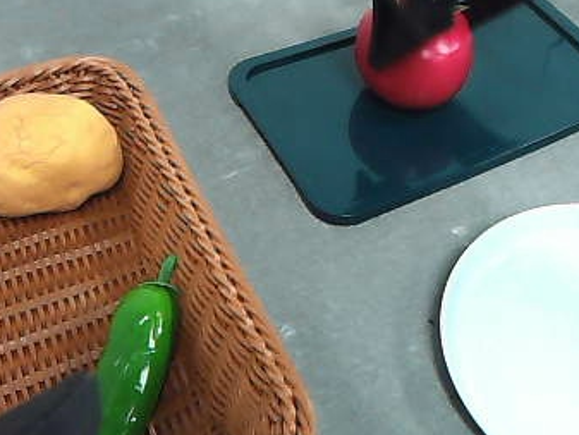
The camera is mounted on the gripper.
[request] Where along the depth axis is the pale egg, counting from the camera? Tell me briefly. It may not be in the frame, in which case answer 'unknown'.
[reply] unknown
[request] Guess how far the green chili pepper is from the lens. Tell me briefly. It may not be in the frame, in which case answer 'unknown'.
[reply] 37.4 cm.
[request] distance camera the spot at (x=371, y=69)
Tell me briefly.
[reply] Close to 51.3 cm.
